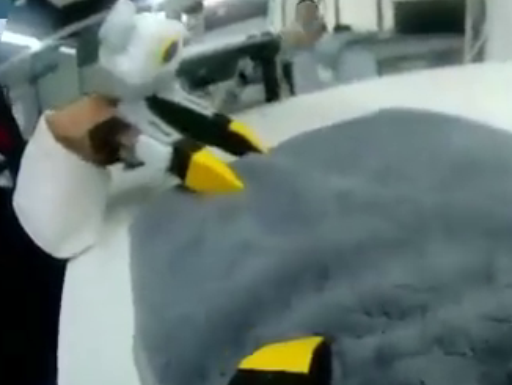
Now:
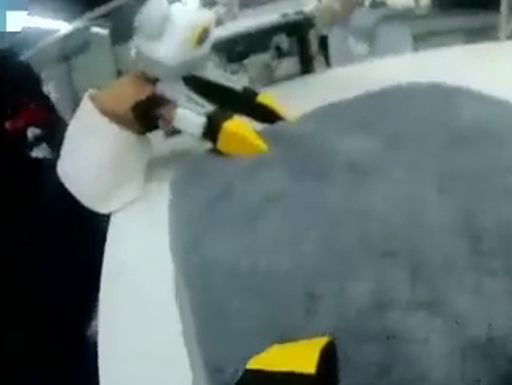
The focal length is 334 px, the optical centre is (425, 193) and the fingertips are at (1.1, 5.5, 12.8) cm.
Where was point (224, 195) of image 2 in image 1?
[193, 238]
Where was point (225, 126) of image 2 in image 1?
[194, 158]
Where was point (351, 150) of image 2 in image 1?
[331, 183]
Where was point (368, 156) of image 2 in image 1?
[351, 189]
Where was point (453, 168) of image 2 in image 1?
[445, 198]
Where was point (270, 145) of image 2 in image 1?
[244, 180]
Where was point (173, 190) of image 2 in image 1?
[134, 234]
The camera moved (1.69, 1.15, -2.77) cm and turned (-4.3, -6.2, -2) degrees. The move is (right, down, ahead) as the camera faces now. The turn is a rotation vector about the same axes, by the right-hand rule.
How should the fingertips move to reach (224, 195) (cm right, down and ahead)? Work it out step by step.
In image 1: (193, 238)
Lens distortion: too large to triangulate
Depth ≈ 21.0 cm
Right of the camera ≈ -14.6 cm
Down from the camera ≈ 0.2 cm
From the fingertips = (right, down, depth) − fingertips = (-14.6, 0.2, 21.0) − (1.1, 5.5, 12.8) = (-15.7, -5.3, 8.2) cm
Between the fingers? no
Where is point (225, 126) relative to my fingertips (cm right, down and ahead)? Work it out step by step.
In image 1: (194, 158)
Lens distortion: too large to triangulate
Depth ≈ 25.1 cm
Right of the camera ≈ -17.7 cm
Down from the camera ≈ -5.9 cm
From the fingertips = (right, down, depth) − fingertips = (-17.7, -5.9, 25.1) − (1.1, 5.5, 12.8) = (-18.8, -11.4, 12.3) cm
Between the fingers? no
